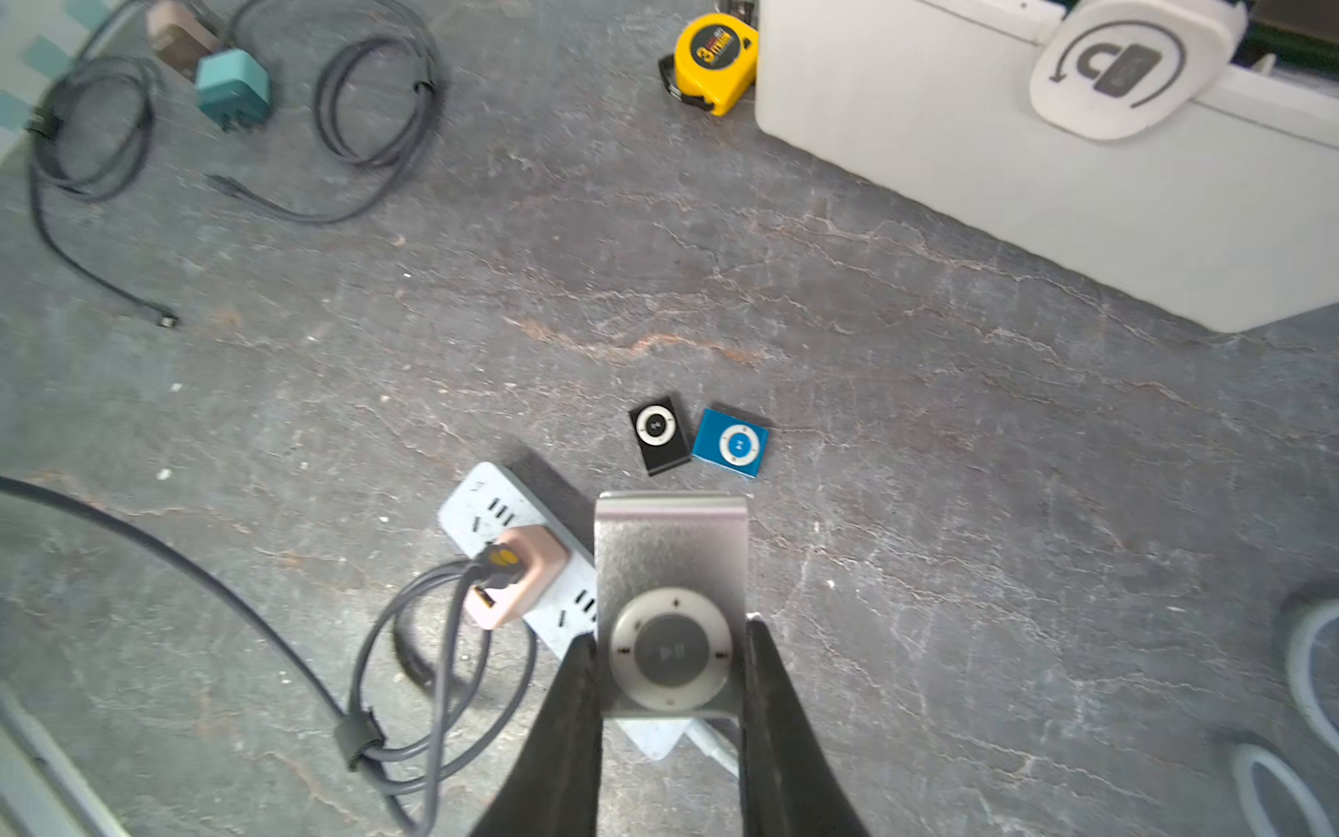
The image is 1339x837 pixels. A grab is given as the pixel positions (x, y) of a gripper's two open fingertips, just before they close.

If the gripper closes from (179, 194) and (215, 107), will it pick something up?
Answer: No

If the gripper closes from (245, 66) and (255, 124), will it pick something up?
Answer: Yes

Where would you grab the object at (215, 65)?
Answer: [[208, 133], [277, 63]]

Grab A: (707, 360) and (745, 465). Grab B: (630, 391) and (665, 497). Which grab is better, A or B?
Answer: B

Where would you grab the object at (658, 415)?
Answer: [[697, 486], [697, 395]]

